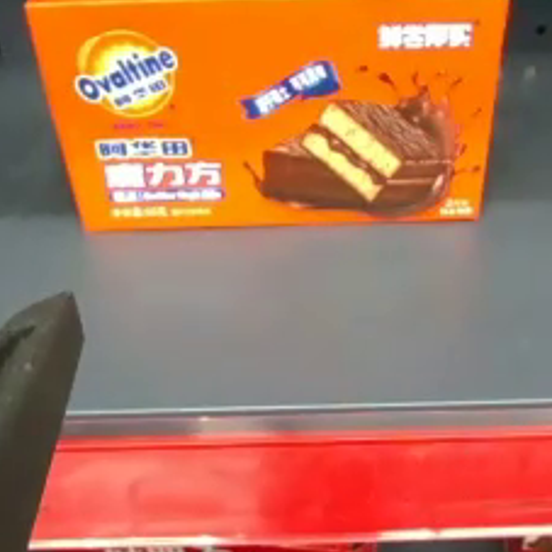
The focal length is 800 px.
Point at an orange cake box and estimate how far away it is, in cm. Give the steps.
Pixel: (271, 88)
Opposite edges: (49, 99), (496, 87)
Apparent size = sqrt((496 - 49)**2 + (99 - 87)**2) = 447 px
True size ~ 17.0 cm
Distance = focal length * true size / apparent size = 800 * 17.0 / 447 = 30.4 cm
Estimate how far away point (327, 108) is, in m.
0.305
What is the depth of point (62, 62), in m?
0.295
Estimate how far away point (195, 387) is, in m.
0.270
